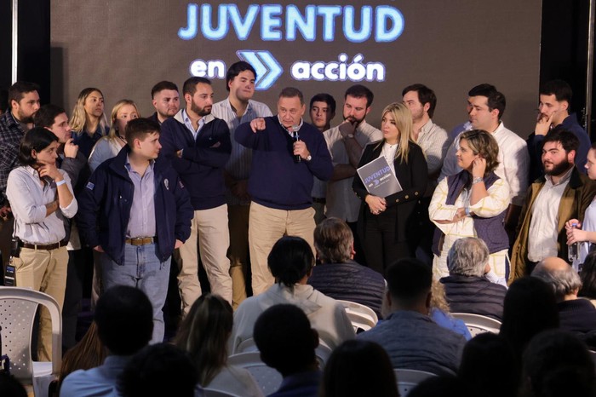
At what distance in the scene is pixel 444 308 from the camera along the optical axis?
7.03 m

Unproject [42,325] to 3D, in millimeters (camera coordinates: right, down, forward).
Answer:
(-1597, 797, 10065)

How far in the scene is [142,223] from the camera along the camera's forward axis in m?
10.2

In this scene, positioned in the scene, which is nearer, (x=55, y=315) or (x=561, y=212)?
(x=55, y=315)

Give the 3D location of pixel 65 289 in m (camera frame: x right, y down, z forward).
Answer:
(-1.51, 0.59, 10.48)

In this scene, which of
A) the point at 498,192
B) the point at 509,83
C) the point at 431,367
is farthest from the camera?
the point at 509,83

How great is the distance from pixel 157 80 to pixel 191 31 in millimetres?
507

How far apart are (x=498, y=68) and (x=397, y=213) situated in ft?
8.18

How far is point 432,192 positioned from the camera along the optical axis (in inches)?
485

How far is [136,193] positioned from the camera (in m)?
10.3

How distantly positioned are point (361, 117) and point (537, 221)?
7.52 feet

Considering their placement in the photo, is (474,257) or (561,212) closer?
(474,257)

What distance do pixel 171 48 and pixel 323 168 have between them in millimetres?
2643

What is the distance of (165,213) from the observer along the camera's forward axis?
1030 cm

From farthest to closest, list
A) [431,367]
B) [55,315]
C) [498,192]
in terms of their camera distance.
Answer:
[498,192]
[55,315]
[431,367]

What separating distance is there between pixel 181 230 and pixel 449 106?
371 centimetres

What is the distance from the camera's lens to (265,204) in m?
11.8

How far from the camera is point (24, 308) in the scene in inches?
300

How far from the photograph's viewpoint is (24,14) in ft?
46.6

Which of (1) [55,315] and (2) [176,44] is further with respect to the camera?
(2) [176,44]

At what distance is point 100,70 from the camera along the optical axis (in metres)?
13.7

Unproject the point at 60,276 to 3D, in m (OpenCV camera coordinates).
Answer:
(-1.47, 0.48, 9.95)

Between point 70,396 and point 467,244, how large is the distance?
3.52 metres
